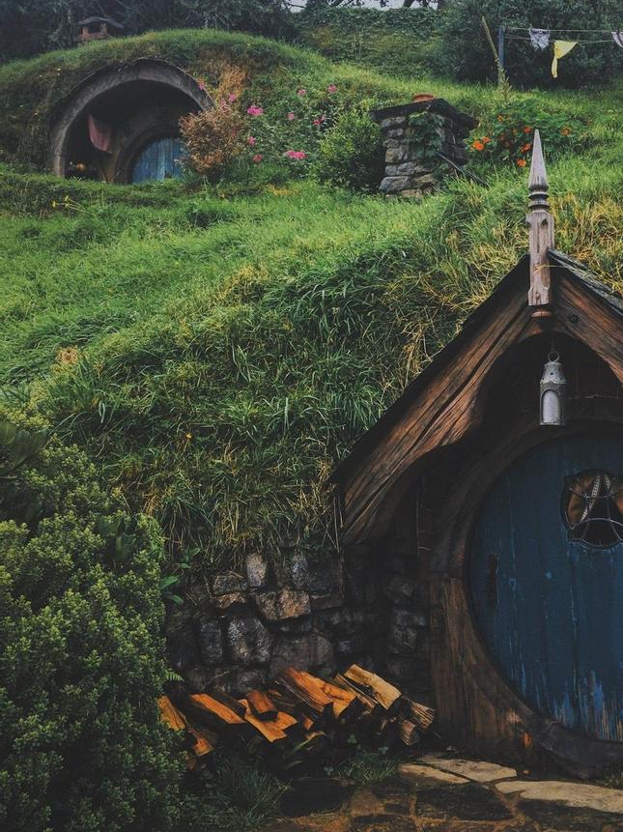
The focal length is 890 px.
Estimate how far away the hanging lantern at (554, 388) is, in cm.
419.9
